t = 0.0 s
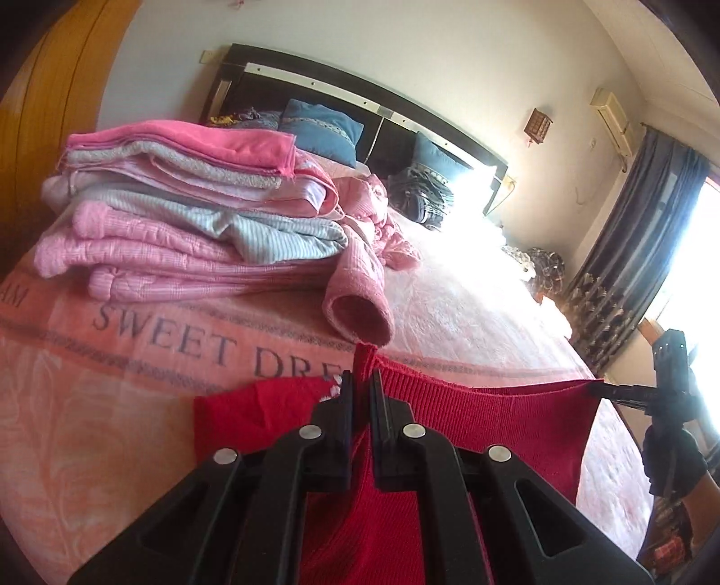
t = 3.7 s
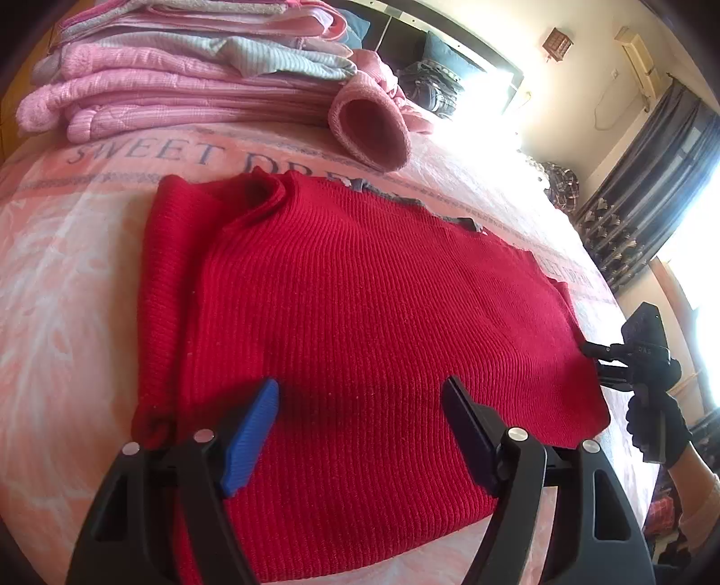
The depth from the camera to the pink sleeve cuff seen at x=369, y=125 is 27cm.
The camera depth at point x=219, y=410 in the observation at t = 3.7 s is 10cm.
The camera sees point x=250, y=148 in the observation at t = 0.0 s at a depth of 28cm.
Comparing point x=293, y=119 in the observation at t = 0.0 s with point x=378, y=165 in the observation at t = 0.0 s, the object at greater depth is point x=378, y=165 in the observation at t = 0.0 s.
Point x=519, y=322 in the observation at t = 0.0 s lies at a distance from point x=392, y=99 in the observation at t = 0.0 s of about 134cm.
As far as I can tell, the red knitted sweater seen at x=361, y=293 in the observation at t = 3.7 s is 16cm from the camera.
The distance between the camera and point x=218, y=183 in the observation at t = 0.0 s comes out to 27cm.
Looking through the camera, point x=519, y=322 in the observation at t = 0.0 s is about 77cm away.
